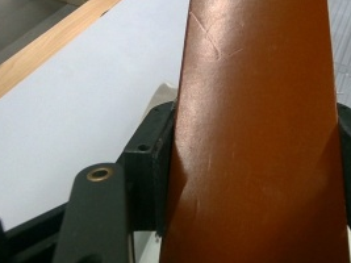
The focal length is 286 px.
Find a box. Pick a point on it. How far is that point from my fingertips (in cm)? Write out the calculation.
Where the fingertips would meet: at (242, 124), depth ≈ 11.4 cm
Box: at (255, 111), depth ≈ 8.2 cm
Ahead = object depth - fingertip depth = 8.2 - 11.4 = -3.2 cm
Right of the fingertips ≈ 0.1 cm
Down from the fingertips ≈ -0.6 cm
Total distance = √(ahead² + right² + down²) = √((-3.2)² + 0.1² + (-0.6)²) = 3.3 cm
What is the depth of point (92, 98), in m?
0.366
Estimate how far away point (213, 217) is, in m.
0.070
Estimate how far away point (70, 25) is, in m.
0.502
